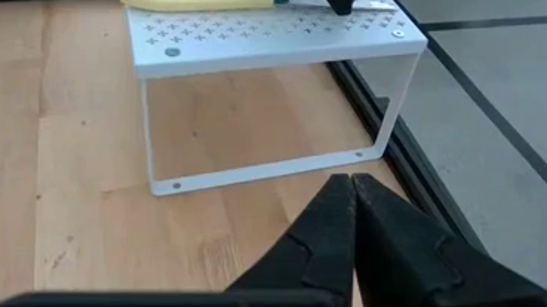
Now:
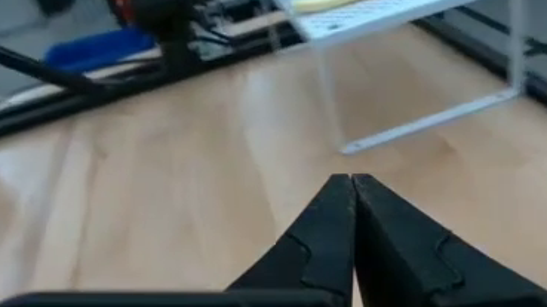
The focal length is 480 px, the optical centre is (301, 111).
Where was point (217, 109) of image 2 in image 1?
[12, 66]
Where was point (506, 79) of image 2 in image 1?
[372, 136]
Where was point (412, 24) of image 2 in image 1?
hidden
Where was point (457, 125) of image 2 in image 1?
[302, 182]
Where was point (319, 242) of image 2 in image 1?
on the gripper
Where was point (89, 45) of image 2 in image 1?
out of view
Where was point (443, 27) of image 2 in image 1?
hidden
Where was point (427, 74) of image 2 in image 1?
[289, 95]
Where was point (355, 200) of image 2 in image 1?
on the gripper
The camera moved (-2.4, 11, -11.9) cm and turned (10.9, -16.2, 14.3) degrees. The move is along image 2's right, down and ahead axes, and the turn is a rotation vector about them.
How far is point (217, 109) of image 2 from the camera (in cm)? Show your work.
Same point in image 1: (12, 66)
Lens distortion: small
Corrected for the turn = (12, 66) rotated by (-10.9, 16.2, -14.3) degrees = (179, 207)
Parallax in y = 207 - 109 = 98 px
Pixels from centre = 207 - 111 = 96 px
Depth = (focal length · move down - pixels from centre · move ahead) / parallax = (480 · 11 - 96 · (-11.9)) / 98 = (5280 - (-1142.4)) / 98 = 6422.4 / 98 = 65.5 cm
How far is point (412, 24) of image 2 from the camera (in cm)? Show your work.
Same point in image 1: hidden, so can't triangulate
Estimated depth ≈ 75.0 cm
